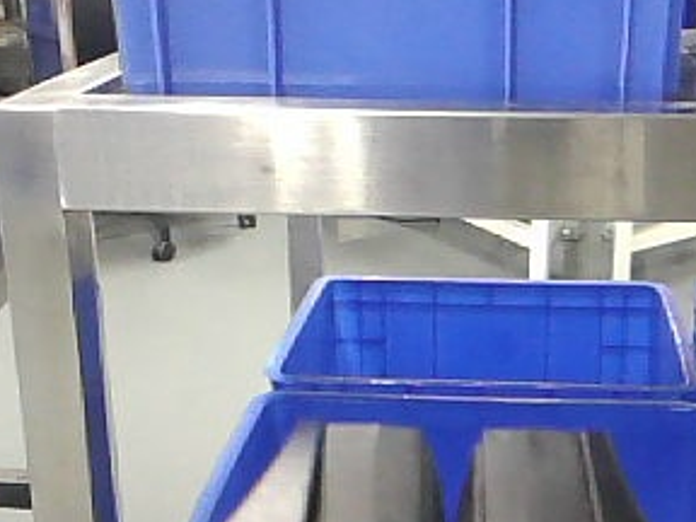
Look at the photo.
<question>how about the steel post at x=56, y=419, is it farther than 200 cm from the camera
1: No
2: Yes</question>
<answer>1: No</answer>
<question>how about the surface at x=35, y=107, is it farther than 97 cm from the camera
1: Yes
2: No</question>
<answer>2: No</answer>
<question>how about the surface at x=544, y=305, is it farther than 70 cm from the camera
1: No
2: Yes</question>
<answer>2: Yes</answer>
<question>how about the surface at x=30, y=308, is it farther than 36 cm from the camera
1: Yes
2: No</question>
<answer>1: Yes</answer>
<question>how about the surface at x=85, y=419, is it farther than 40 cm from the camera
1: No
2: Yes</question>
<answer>2: Yes</answer>
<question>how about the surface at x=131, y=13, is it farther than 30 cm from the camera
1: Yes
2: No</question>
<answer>1: Yes</answer>
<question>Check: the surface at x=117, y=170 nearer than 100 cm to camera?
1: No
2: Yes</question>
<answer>2: Yes</answer>
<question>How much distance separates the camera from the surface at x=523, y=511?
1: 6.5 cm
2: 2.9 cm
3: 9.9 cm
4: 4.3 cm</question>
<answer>3: 9.9 cm</answer>
